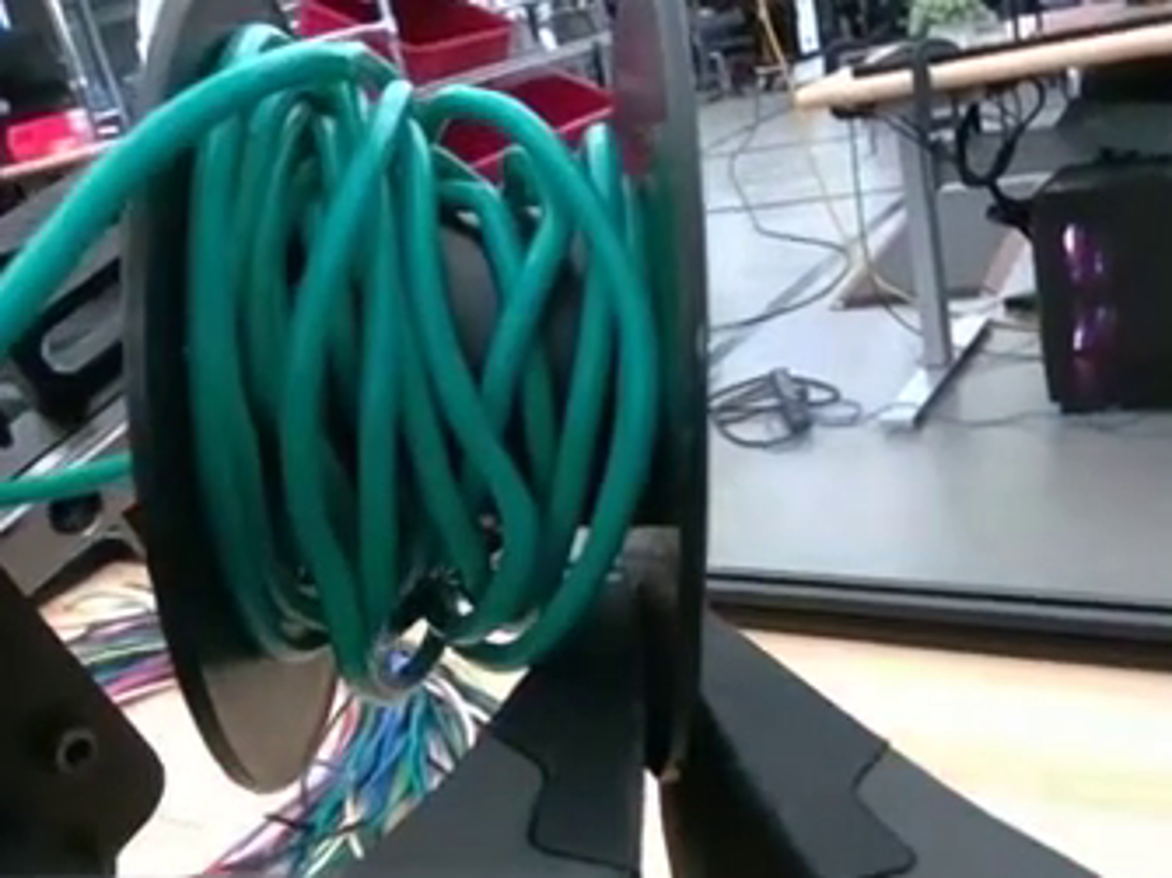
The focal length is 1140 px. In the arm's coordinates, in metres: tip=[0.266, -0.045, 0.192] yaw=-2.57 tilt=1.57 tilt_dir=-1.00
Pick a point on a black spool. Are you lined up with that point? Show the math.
Black spool: pixel (624, 197)
Spot straight below the gripper: (653, 639)
Error right in the image ~ 0.008 m (as if seen from straight overhead; perspective puts the point's pixel left of the landing spot)
Error up in the image ~ -0.002 m
Image right, in the arm's axes = (cos(yaw), sin(yaw)) = (cos(-2.57), sin(-2.57)) = (-0.841, -0.541)
Image up, in the arm's axes = (-sin(yaw), cos(yaw)) = (0.541, -0.841)
Move = error right * image right + error up * image up = 0.008 * (-0.841, -0.541) + (-0.002) * (0.541, -0.841) = (-0.008, -0.003) m
Target = tip + move = (0.266, -0.045) + (-0.008, -0.003) = (0.258, -0.048) m
Length of the move = sqrt((-0.008)**2 + (-0.003)**2) = 0.009 m
Lined up (within 0.02 m)? 0.009 < 0.02, so yes
